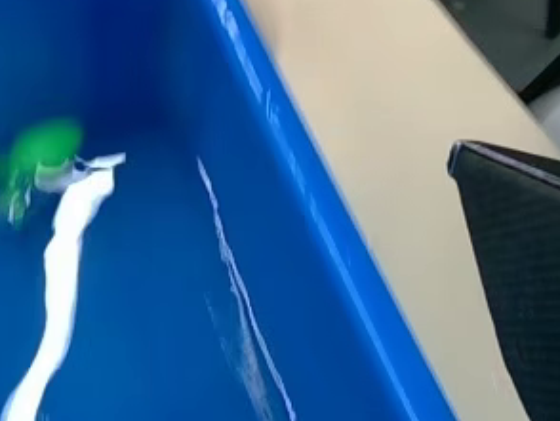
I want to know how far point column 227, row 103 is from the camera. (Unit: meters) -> 0.190 meters
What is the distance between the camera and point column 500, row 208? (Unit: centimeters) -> 9.1 centimeters
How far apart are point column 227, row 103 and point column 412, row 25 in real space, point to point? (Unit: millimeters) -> 153 millimeters
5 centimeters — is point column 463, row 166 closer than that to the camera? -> no
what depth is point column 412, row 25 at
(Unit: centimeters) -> 31.7 centimeters
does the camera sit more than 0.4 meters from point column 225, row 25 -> no
